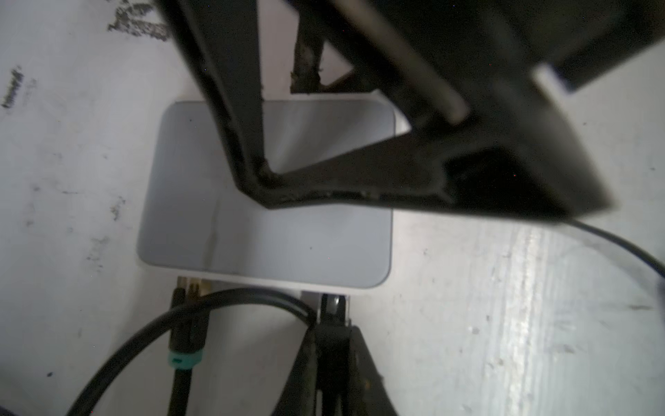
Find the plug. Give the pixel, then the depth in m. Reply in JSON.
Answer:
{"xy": [329, 305], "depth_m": 0.086}

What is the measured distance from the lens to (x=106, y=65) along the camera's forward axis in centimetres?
13.9

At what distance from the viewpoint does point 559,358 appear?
8.7 cm

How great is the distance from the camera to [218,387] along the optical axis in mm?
102

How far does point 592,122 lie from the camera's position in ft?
0.32

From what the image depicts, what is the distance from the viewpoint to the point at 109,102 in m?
0.14

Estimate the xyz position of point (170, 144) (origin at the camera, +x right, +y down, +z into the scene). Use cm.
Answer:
(-6.9, -2.4, 10.1)

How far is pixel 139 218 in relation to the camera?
0.396 ft

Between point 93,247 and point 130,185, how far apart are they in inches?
1.38

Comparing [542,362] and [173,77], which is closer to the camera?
[542,362]

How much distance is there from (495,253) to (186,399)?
0.14 m

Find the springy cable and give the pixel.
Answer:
(144, 335)

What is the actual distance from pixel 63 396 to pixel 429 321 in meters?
0.17

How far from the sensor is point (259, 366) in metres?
0.10

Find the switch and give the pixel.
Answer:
(265, 222)

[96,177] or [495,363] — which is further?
[96,177]

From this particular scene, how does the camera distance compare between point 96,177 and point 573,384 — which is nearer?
point 573,384

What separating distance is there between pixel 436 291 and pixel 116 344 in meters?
0.15

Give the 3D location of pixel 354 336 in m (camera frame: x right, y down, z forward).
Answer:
(0.009, 0.045, 0.084)

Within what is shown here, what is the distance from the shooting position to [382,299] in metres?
0.10
